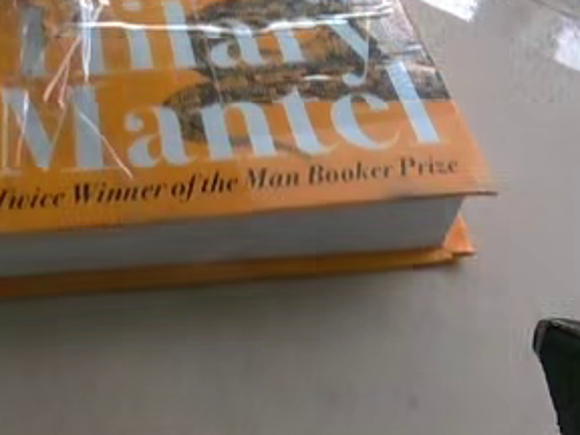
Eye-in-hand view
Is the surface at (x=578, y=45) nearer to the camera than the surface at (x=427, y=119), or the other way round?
Should be the surface at (x=427, y=119).
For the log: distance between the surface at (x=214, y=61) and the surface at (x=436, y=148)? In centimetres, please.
I get 6.3 centimeters.
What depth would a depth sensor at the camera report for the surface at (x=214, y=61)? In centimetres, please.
About 22.0 centimeters.
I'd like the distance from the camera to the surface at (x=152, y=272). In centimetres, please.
20.5 centimeters, roughly.
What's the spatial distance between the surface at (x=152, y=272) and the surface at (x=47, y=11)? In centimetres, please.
8.4 centimeters
